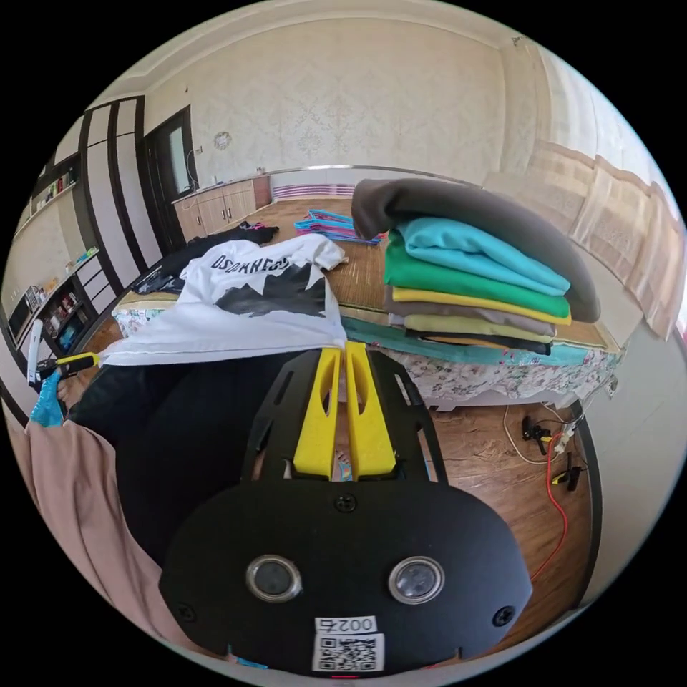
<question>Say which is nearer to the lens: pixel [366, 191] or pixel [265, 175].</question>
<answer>Pixel [366, 191]</answer>
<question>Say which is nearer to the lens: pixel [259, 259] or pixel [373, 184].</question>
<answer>Pixel [373, 184]</answer>
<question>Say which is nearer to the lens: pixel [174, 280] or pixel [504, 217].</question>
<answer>Pixel [504, 217]</answer>
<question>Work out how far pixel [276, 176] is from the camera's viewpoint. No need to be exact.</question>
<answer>Approximately 170 cm</answer>
